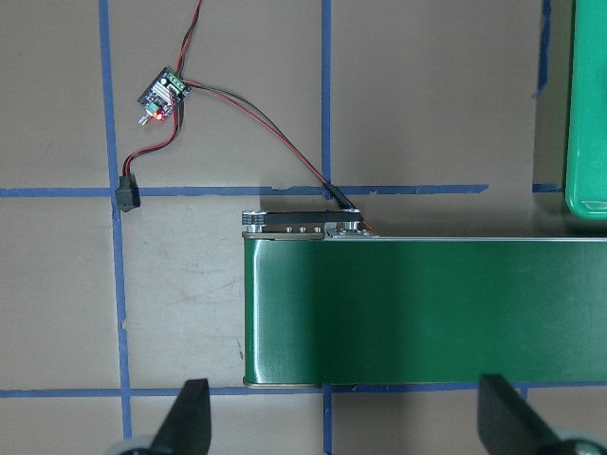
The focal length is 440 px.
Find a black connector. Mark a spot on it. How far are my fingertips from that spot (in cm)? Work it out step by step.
Where the fingertips would meet: pixel (340, 386), depth ≈ 16.0 cm
Black connector: pixel (127, 193), depth ≈ 48.0 cm
Forward = object depth - fingertip depth = 48.0 - 16.0 = 32.0 cm
Right of the fingertips ≈ -20.7 cm
Down from the fingertips ≈ -9.6 cm
Distance = sqrt(forward^2 + right^2 + down^2) = sqrt(32.0^2 + (-20.7)^2 + (-9.6)^2) = 39.3 cm
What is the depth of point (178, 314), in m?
0.51
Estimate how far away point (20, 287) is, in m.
0.50
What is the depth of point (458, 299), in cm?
44.2
